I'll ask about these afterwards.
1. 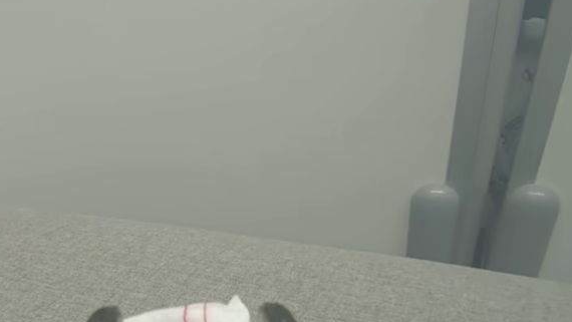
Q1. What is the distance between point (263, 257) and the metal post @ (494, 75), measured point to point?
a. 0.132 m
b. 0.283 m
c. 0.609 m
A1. b. 0.283 m

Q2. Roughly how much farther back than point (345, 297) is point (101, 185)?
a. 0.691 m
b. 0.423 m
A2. b. 0.423 m

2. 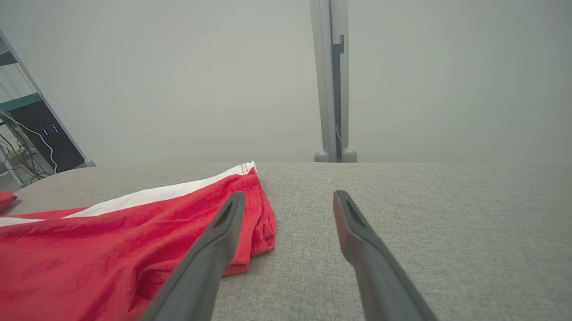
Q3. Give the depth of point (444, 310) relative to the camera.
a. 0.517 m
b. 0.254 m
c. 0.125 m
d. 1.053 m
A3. c. 0.125 m

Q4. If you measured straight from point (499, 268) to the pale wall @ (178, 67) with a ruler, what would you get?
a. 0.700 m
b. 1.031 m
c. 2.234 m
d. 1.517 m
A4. a. 0.700 m

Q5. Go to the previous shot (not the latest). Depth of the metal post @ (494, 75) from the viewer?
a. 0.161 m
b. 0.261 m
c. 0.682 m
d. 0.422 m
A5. d. 0.422 m

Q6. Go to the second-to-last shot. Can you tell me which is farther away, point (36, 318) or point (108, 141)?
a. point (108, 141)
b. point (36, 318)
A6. a. point (108, 141)

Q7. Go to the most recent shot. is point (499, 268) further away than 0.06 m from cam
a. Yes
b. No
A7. a. Yes

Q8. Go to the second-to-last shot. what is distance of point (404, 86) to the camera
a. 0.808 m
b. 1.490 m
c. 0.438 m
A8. c. 0.438 m

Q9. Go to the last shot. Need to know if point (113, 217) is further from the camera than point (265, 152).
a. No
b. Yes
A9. a. No

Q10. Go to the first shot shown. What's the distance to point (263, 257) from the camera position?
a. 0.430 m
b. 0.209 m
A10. b. 0.209 m

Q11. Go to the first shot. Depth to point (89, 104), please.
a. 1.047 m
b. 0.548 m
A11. b. 0.548 m

